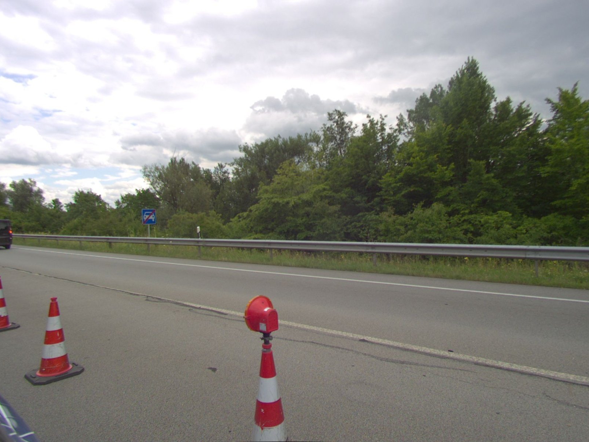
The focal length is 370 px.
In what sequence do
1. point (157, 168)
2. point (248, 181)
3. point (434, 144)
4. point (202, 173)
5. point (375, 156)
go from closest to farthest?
point (434, 144), point (375, 156), point (157, 168), point (248, 181), point (202, 173)

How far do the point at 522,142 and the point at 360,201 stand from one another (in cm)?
714

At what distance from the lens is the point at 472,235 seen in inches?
596

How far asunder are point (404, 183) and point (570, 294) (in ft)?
33.8

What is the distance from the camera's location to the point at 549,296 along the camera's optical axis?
6783 millimetres

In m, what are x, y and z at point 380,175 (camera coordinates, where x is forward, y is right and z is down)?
(19.01, 4.40, -2.30)

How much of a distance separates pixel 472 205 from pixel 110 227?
84.3 feet

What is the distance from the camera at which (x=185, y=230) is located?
22.0m

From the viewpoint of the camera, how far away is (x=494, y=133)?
16.6 metres

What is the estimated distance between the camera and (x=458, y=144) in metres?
15.9

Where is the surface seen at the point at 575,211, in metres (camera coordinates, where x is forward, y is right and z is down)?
(15.46, 11.65, -0.37)

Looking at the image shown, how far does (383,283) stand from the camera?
28.1 ft

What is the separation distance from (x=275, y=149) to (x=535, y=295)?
235 ft

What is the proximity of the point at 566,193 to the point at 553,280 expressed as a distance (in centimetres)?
817

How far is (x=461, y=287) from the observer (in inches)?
310

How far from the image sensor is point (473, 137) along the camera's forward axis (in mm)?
16642

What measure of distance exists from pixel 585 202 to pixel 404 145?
7.83 metres

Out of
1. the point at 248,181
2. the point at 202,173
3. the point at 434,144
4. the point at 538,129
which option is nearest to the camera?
the point at 538,129

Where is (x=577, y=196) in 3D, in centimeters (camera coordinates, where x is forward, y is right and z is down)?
(1491, 1133, -94)

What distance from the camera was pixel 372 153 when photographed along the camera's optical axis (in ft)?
60.5

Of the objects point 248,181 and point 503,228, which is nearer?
point 503,228

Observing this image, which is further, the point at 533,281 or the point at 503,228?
the point at 503,228

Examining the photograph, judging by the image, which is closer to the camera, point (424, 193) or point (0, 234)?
point (424, 193)
